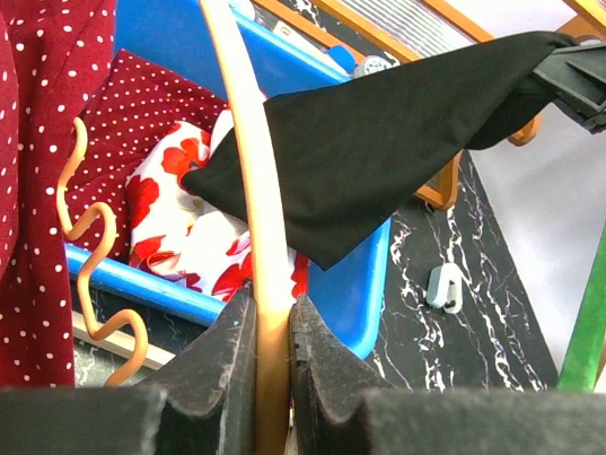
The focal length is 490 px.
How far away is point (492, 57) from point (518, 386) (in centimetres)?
47.9

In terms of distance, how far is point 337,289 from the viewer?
0.479 meters

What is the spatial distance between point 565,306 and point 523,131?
30.4 centimetres

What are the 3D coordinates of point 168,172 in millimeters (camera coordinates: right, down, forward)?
(-121, -49, 434)

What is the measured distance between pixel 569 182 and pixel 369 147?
1.549ft

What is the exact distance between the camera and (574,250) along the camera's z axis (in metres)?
0.743

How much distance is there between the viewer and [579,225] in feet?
2.414

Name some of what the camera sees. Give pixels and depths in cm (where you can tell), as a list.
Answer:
- hanger [246,138]
- skirt [377,138]: 41.9 cm

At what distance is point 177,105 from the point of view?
0.525 meters

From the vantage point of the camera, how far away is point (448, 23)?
649 millimetres

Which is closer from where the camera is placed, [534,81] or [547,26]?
[534,81]

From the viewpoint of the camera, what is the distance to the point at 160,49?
1.696 ft

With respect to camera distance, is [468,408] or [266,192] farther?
[266,192]

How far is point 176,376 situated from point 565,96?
45.7cm

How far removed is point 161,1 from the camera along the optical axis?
47.8cm

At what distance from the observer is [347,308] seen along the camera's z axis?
0.456m

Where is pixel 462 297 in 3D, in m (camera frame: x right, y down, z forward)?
(0.225, 0.100, 0.700)

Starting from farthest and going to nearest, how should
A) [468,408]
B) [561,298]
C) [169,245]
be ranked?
[561,298] → [169,245] → [468,408]
